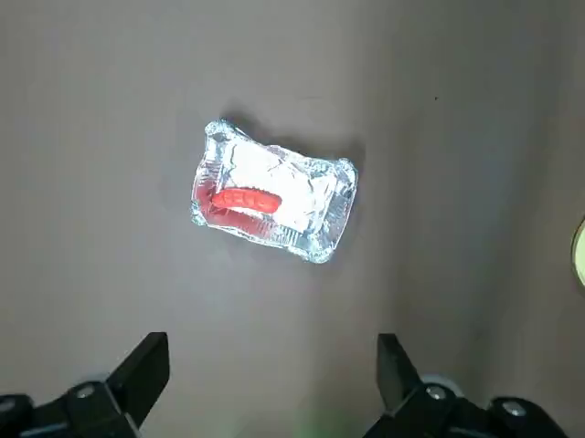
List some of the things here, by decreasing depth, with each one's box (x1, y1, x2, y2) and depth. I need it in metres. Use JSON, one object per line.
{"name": "red sausage", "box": [211, 188, 282, 214], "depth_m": 0.533}
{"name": "silver foil tray", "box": [191, 120, 357, 263], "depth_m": 0.526}

